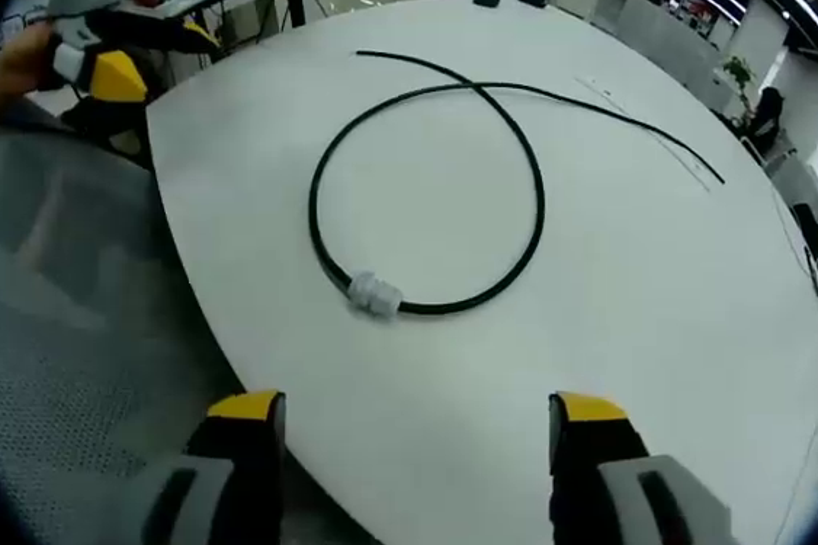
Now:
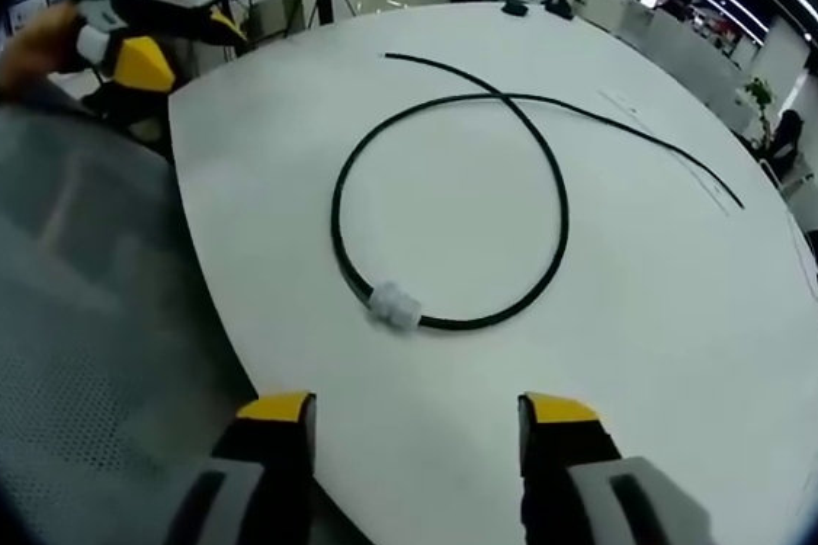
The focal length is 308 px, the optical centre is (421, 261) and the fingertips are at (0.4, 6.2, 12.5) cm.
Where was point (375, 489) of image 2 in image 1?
[366, 480]
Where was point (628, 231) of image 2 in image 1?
[606, 211]
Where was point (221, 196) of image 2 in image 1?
[201, 201]
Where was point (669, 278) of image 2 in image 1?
[650, 255]
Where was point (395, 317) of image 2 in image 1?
[375, 305]
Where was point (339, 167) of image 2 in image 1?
[314, 165]
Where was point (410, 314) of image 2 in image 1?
[389, 301]
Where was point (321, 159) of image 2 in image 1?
[297, 158]
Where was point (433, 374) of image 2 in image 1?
[416, 360]
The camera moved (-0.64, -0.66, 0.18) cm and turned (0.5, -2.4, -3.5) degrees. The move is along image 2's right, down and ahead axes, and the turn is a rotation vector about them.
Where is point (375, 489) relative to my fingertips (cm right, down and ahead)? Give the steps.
Match in image 1: (366, 480)
Lens distortion: too large to triangulate
Depth by eye: about 14.1 cm
Right of the camera: about -2.6 cm
Down from the camera: about 13.2 cm
From the fingertips = (right, down, depth) - fingertips = (-2.6, 13.2, 14.1) - (0.4, 6.2, 12.5) = (-3.0, 7.0, 1.6) cm
Between the fingers? no
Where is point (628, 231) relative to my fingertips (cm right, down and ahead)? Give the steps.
Match in image 1: (606, 211)
Lens distortion: too large to triangulate
Depth by eye: about 24.2 cm
Right of the camera: about 19.6 cm
Down from the camera: about -2.8 cm
From the fingertips = (right, down, depth) - fingertips = (19.6, -2.8, 24.2) - (0.4, 6.2, 12.5) = (19.2, -9.0, 11.7) cm
Between the fingers? no
